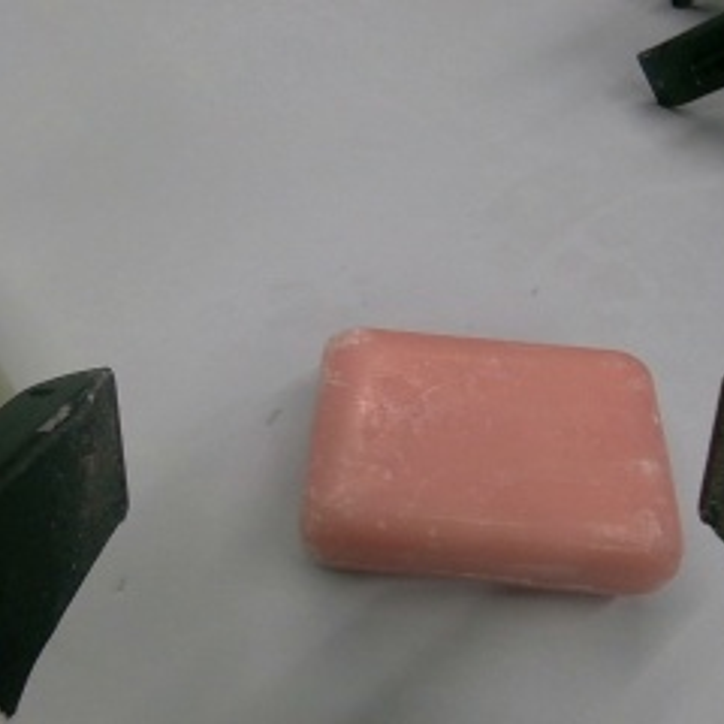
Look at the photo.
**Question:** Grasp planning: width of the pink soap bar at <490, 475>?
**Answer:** 5.2 cm

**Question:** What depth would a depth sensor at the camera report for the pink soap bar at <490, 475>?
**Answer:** It's 13.2 cm away.

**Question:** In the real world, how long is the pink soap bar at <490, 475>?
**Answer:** My estimate is 7.4 cm.

